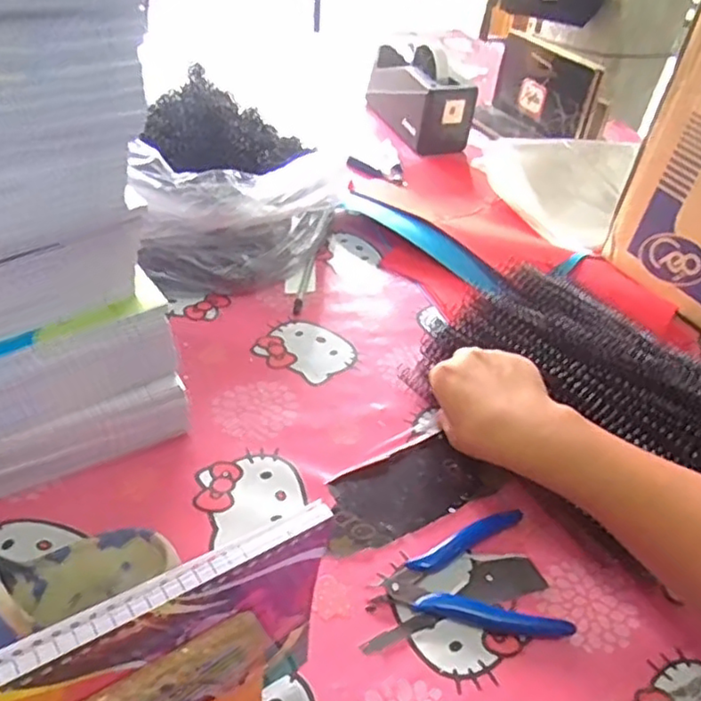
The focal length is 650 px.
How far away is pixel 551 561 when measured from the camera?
1.423 feet

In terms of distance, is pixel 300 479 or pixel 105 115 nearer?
pixel 105 115

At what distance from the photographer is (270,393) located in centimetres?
53.1

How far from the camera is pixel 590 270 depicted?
0.682 meters

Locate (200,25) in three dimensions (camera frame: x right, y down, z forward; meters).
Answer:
(-0.413, -0.896, 1.794)

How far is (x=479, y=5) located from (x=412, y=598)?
2.127 metres

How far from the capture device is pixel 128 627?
0.225 meters

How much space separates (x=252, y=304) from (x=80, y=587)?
0.303 meters

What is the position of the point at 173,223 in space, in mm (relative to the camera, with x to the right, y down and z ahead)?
(-154, -110, 563)

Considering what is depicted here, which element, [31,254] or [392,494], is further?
[392,494]

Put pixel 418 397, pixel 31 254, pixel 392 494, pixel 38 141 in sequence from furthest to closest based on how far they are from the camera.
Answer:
pixel 418 397, pixel 392 494, pixel 31 254, pixel 38 141

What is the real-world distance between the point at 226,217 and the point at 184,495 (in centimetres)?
25.3

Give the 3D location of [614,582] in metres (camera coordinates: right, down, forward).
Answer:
(0.175, 0.154, 0.428)

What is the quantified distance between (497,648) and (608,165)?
0.651 meters

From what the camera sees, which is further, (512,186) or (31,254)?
(512,186)

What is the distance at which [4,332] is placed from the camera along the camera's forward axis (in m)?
0.379

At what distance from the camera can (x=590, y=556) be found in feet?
1.447

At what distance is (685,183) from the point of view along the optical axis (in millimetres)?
631

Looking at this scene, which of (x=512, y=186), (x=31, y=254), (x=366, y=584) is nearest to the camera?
(x=31, y=254)

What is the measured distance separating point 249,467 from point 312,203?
28.5 centimetres

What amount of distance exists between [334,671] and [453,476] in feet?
0.559

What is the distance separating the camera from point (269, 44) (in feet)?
6.118

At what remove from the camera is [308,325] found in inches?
23.55
